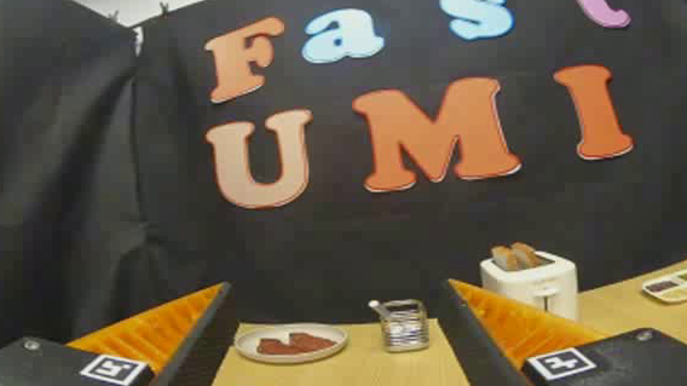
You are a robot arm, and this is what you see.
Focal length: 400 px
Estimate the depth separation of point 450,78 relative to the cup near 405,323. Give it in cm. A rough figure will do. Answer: 29 cm farther.
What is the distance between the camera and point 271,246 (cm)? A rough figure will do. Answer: 111 cm from the camera.
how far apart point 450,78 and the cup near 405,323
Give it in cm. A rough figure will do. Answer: Just about 71 cm.
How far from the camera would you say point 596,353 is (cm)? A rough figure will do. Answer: 8 cm, roughly.
